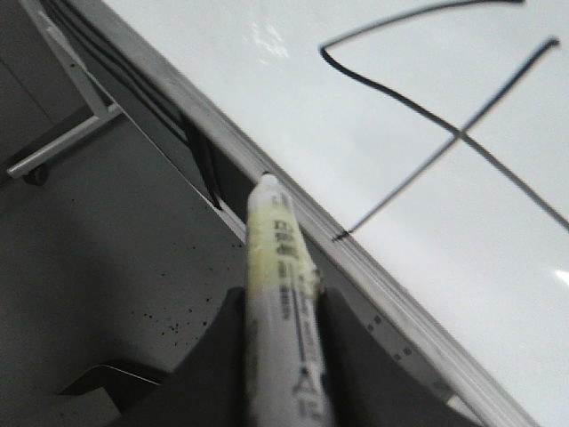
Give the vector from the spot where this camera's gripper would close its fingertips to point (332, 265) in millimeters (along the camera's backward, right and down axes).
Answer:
(-137, 25, 4)

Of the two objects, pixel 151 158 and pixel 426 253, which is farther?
pixel 151 158

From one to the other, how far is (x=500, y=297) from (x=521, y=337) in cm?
2.1

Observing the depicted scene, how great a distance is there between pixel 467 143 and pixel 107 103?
1.253 meters

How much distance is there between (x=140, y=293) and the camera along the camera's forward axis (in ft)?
3.686

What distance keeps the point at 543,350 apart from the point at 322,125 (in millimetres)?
159

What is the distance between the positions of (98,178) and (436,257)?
48.04 inches

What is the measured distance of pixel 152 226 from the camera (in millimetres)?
1207

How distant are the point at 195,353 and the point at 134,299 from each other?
1122mm

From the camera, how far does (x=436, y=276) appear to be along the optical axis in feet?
0.755

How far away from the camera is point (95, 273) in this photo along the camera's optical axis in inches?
45.10

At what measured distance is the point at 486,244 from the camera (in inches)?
8.46

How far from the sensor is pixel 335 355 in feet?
0.264

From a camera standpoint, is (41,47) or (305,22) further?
(41,47)

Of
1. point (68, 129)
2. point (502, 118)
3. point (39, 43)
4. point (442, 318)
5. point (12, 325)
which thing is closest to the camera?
point (502, 118)

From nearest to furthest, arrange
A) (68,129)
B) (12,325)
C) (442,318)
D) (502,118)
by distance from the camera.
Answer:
1. (502,118)
2. (442,318)
3. (12,325)
4. (68,129)

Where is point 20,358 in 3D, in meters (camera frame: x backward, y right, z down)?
(-1.047, -0.640, 0.366)

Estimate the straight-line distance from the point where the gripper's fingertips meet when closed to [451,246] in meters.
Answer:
0.135

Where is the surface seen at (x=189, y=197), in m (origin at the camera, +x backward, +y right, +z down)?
(-1.246, -0.282, -0.021)

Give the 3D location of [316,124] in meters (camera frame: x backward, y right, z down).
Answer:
(-0.252, 0.017, -0.046)

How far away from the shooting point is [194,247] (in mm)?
1181

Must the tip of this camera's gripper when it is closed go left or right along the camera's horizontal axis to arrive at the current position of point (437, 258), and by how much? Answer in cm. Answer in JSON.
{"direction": "right", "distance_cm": 7.7}

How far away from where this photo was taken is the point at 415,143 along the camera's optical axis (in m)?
0.225

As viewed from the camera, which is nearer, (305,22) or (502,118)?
(502,118)

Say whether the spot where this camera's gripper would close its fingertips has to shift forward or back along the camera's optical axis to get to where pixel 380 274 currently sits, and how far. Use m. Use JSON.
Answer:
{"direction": "forward", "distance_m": 0.127}

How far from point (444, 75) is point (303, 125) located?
3.21 inches

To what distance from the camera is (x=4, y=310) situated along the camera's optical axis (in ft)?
3.614
